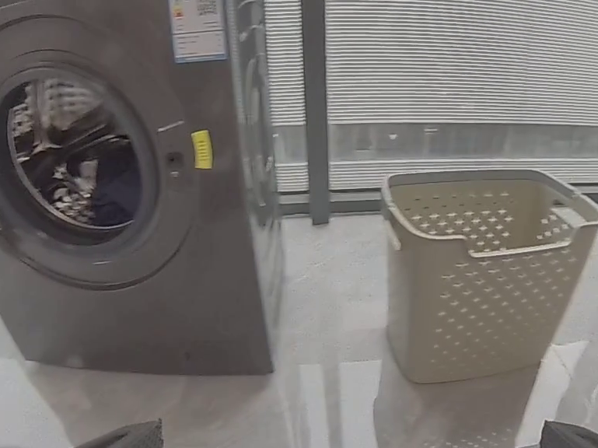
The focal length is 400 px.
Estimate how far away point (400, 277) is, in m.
0.693
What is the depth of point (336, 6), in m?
1.081
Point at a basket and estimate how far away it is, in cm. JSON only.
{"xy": [487, 296], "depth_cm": 65.0}
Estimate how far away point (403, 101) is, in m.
1.255
